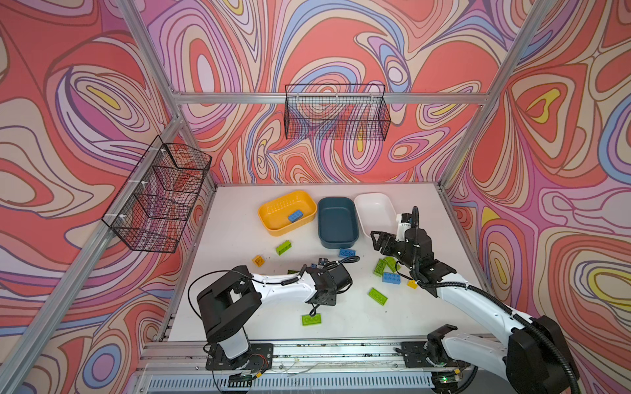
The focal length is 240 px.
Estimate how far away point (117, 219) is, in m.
0.63
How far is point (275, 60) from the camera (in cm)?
86.2
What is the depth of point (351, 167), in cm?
122.2
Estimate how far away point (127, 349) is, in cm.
69.5
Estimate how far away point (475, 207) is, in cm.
103.0
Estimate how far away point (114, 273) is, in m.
0.67
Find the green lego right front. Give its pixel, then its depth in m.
(380, 298), 0.863 m
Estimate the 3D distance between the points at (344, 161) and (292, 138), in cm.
28.1
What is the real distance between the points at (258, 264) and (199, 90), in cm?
70.6
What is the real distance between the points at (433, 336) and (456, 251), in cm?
46.1
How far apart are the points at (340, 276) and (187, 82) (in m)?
0.89
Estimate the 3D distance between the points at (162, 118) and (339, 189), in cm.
81.4
